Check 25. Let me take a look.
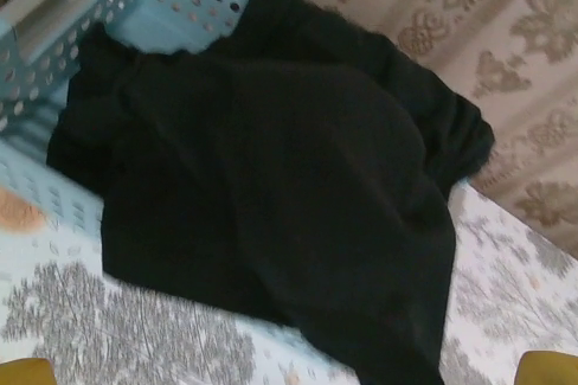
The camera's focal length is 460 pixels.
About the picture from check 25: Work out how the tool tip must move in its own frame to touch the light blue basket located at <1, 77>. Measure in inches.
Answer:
6.2 inches to the left, then 1.0 inches up, then 7.7 inches forward
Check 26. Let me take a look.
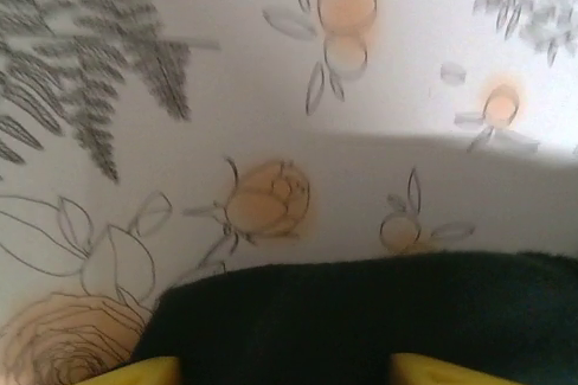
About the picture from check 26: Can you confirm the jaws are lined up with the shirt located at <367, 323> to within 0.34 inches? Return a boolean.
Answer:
False
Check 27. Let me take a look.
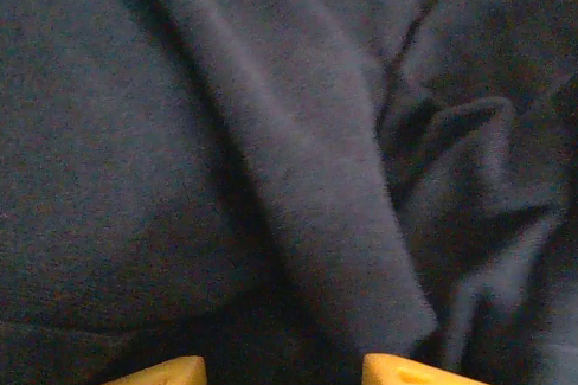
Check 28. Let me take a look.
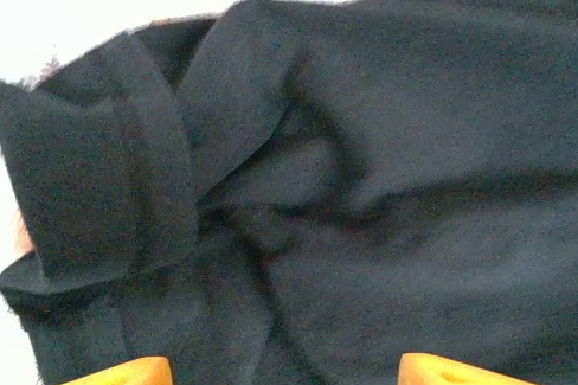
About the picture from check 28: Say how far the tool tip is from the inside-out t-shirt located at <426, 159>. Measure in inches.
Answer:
~4.7 inches
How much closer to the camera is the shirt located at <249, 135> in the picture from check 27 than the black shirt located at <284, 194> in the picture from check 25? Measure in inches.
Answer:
4.8 inches
